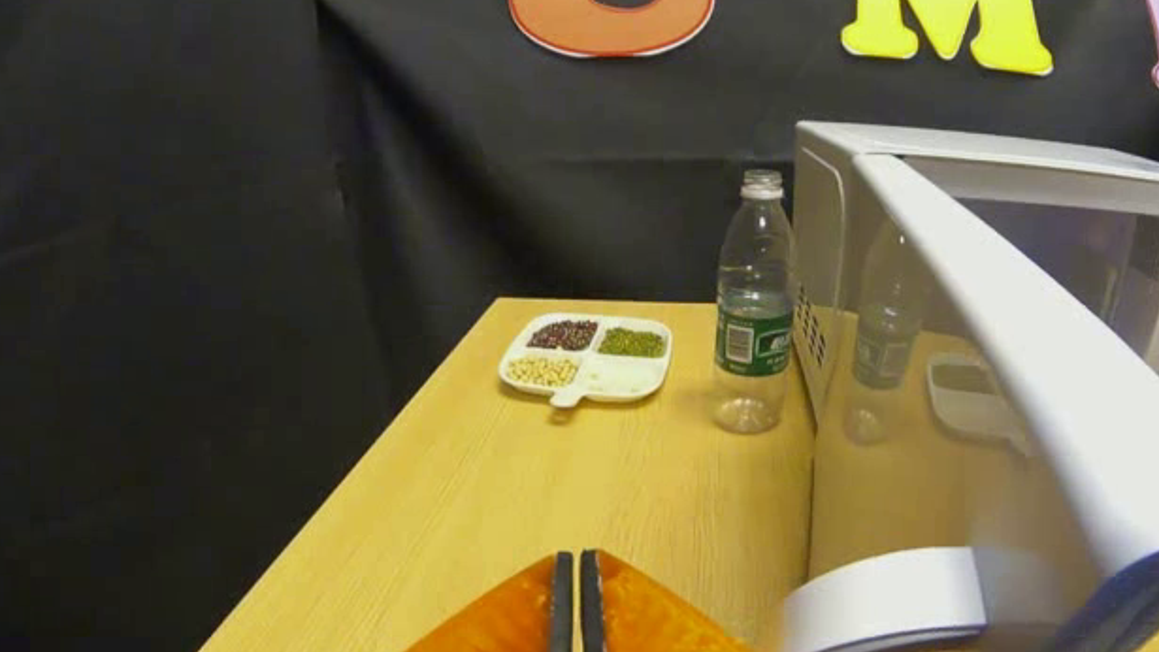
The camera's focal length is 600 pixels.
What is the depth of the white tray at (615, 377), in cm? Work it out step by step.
True span ≈ 15.4 cm
Edges: (502, 359), (671, 359)
Apparent span = 671 − 502 = 169 px
Depth = focal length × true span ÷ apparent span = 600 × 15.4 ÷ 169 = 54.7 cm
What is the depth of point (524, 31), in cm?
66.7
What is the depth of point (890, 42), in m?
0.64
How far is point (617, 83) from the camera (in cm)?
68.1
